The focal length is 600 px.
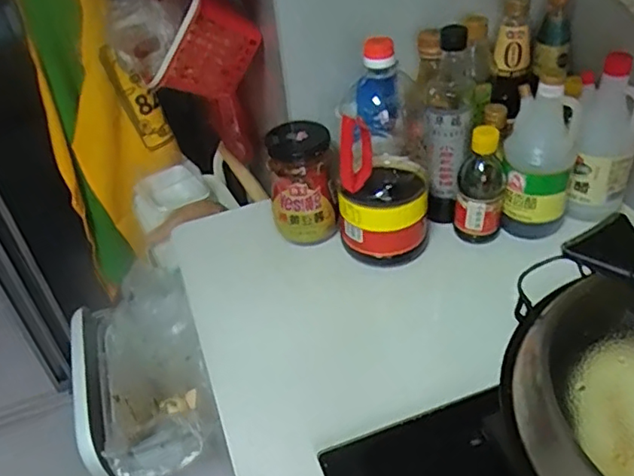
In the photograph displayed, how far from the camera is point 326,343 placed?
949mm

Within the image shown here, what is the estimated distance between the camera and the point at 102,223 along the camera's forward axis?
1.326 m

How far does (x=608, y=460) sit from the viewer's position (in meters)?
0.445

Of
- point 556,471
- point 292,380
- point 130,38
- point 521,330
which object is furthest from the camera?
point 292,380

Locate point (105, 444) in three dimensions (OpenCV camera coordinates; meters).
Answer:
(-0.248, 0.242, 0.699)

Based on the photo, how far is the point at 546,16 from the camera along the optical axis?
0.779 m

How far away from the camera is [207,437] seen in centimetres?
70.3

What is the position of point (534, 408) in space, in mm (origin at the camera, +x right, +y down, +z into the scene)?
(167, 131, 459)

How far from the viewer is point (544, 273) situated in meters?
0.542

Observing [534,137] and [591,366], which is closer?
[591,366]

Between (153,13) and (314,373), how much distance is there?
1.935ft

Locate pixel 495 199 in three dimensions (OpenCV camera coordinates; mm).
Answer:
(229, -49, 767)

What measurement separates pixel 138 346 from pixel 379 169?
1.281ft

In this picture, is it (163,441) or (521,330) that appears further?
(163,441)

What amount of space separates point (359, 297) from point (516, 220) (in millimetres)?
254

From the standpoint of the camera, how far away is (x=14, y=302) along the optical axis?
157.8 centimetres

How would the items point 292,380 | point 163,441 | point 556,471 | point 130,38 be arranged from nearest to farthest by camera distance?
point 556,471 → point 163,441 → point 130,38 → point 292,380

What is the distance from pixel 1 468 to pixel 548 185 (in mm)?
1709

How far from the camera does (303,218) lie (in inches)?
30.76

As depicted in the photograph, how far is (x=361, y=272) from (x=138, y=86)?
22.47 inches

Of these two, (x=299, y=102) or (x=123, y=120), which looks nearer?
(x=299, y=102)

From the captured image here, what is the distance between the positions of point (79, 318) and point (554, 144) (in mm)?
670

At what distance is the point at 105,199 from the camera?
4.062 feet
